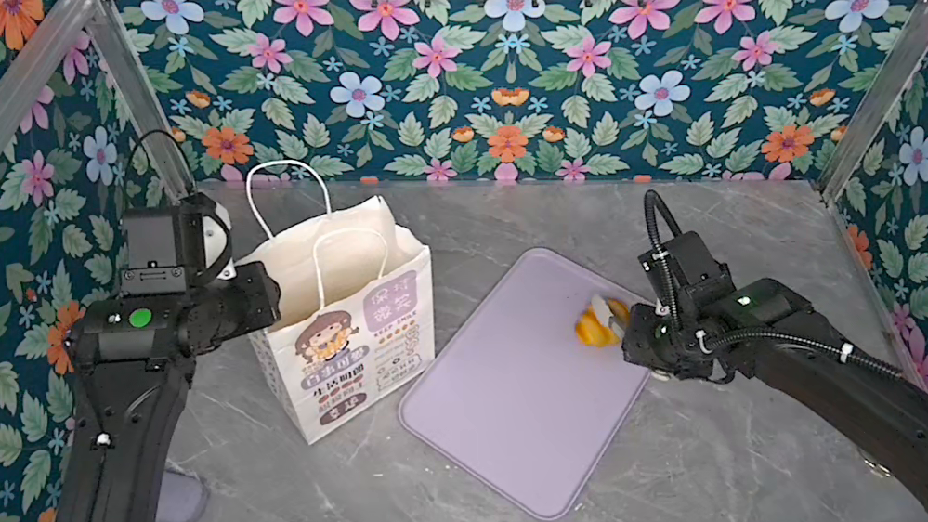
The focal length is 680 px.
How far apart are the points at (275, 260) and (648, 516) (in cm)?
56.9
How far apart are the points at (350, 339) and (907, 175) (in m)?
0.901
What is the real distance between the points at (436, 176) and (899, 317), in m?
0.810
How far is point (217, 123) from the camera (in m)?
1.168
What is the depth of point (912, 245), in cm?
105.5
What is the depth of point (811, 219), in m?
1.188
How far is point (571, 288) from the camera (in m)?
1.090
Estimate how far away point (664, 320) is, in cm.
74.2
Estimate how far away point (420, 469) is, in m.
0.911
